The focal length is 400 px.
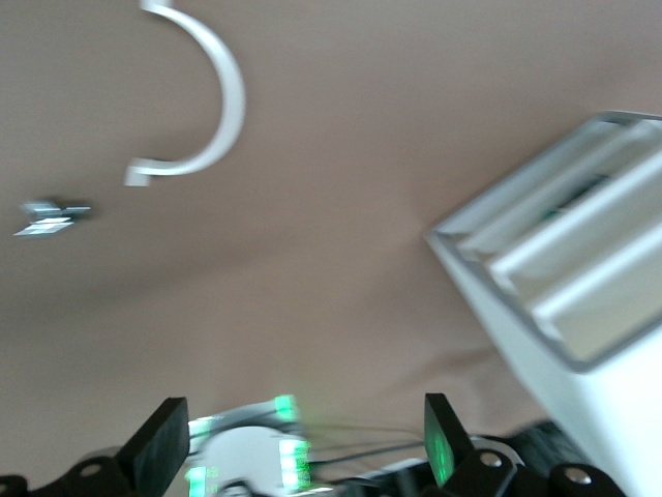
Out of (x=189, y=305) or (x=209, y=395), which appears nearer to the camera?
(x=189, y=305)

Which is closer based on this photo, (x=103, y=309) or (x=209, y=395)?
(x=103, y=309)

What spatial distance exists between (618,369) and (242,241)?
39.9 cm

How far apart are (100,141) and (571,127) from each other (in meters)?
0.564

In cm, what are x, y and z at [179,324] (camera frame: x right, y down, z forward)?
(-20.8, 9.6, 53.7)

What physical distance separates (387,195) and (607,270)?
0.255m

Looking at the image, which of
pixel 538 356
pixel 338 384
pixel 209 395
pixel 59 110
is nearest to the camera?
pixel 538 356

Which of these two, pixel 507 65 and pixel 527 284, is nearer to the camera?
pixel 527 284

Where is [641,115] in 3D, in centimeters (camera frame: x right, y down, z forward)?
(35.6, -15.9, 46.0)

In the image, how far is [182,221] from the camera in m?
0.474

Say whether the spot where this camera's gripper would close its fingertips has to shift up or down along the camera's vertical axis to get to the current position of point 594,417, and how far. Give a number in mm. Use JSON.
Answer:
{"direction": "down", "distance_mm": 76}

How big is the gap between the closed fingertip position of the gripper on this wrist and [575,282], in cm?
28.8

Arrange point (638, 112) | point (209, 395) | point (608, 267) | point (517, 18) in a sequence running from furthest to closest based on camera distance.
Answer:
point (209, 395)
point (638, 112)
point (517, 18)
point (608, 267)

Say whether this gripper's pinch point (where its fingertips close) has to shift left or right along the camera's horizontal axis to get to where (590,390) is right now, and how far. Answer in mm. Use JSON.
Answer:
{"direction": "right", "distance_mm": 211}

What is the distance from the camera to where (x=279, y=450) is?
644 mm

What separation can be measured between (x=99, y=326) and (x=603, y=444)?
22.60 inches

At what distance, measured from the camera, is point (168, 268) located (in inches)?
19.61

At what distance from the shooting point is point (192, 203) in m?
0.467

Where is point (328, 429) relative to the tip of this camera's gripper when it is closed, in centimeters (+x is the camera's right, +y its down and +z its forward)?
(0.0, 24.2, 52.6)

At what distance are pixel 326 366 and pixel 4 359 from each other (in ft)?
1.402

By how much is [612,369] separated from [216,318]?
0.444 m

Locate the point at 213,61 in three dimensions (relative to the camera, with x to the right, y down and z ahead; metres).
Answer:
(-0.122, -0.194, 0.404)

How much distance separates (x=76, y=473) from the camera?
10.1 centimetres

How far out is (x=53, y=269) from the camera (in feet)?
1.543

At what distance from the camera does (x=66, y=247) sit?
1.513 ft

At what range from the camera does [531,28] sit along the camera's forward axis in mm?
450

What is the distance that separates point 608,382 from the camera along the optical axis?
0.308 metres
